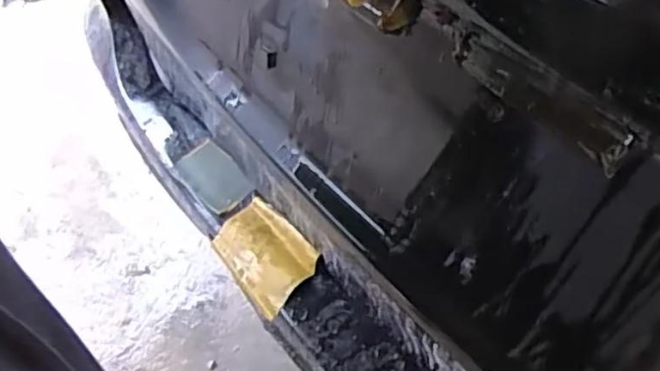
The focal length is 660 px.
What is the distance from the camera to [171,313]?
58.84 inches

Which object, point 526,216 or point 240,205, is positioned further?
point 240,205

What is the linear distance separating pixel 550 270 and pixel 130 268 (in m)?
1.331

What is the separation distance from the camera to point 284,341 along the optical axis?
817 millimetres

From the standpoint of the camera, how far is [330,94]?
1.748 feet

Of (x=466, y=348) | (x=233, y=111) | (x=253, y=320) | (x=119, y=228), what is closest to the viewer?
(x=466, y=348)

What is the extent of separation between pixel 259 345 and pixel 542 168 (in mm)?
1163

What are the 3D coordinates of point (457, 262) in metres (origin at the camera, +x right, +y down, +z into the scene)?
(0.092, 0.055, 0.470)

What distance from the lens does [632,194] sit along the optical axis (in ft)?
1.117

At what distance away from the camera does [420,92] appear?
44.7 centimetres

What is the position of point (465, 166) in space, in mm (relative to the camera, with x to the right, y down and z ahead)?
(90, -13, 438)

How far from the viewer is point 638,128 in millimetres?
279

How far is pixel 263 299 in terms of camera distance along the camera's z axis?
780mm

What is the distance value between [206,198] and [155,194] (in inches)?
34.90

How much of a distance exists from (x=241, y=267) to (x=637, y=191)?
0.552m

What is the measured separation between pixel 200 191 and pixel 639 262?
620 mm

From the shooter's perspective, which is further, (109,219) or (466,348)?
(109,219)

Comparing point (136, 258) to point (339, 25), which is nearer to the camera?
point (339, 25)

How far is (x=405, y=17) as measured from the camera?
14.50 inches

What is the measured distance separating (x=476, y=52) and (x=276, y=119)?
11.32 inches

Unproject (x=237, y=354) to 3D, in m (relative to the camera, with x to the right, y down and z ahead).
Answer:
(-0.204, 0.372, 1.435)

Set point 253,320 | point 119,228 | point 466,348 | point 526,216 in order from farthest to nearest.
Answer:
point 119,228, point 253,320, point 466,348, point 526,216

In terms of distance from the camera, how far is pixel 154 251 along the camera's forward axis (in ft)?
5.260
